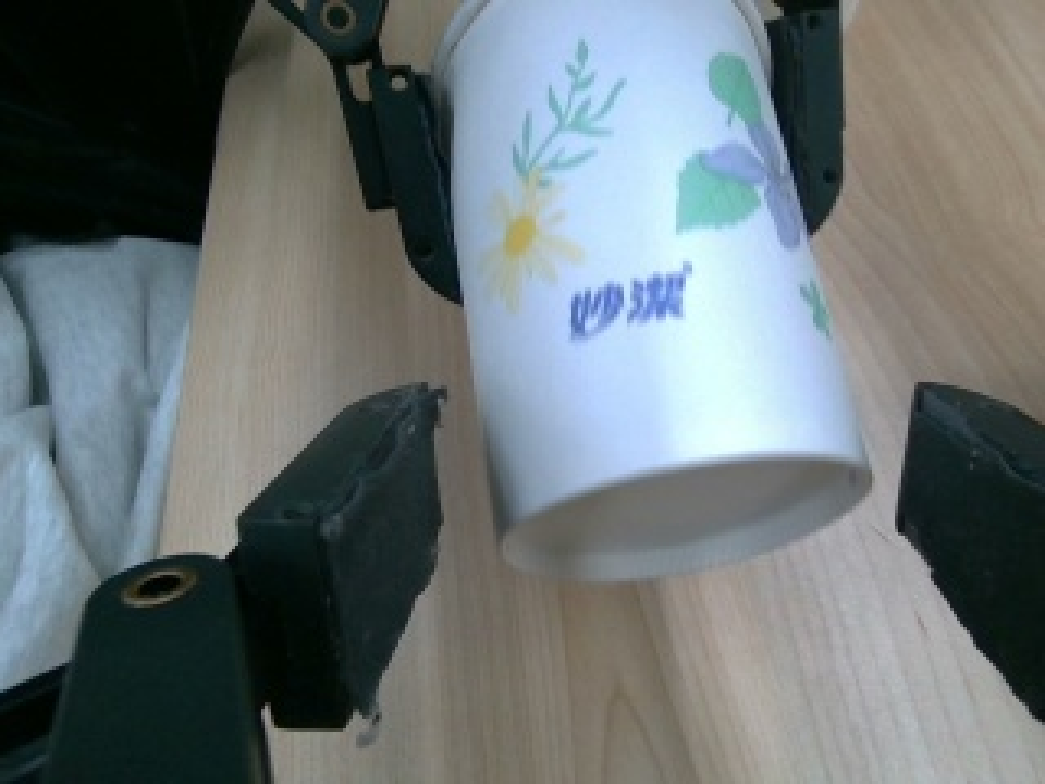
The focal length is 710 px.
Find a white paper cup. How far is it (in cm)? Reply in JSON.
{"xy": [664, 390], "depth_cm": 9.1}
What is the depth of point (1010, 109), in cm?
28.0
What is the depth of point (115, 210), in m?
0.281
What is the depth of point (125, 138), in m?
0.281
